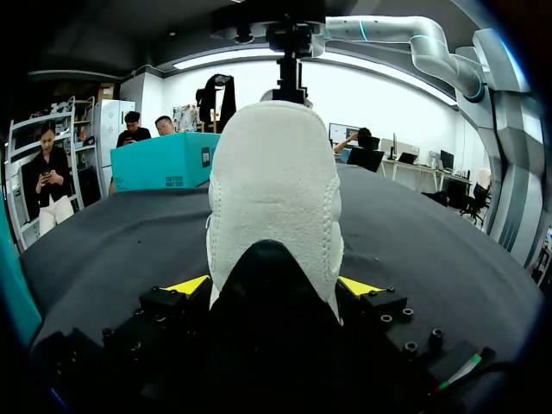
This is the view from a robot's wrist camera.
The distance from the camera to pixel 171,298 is 6 cm.
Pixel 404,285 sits 12 cm from the camera.
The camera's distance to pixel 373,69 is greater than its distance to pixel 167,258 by 204 cm.
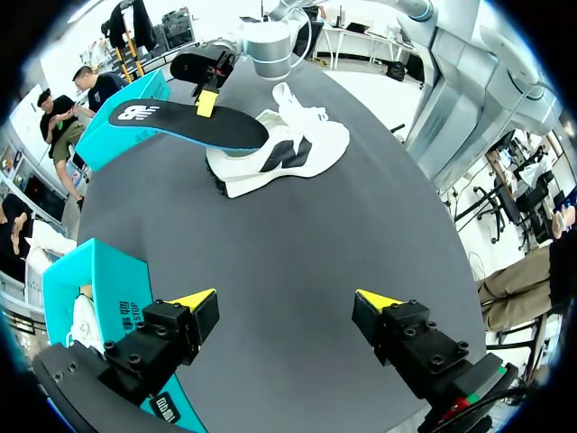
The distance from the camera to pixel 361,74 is 221 cm.
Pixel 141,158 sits 40 cm from the camera.
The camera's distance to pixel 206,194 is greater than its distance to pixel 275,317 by 9 cm.
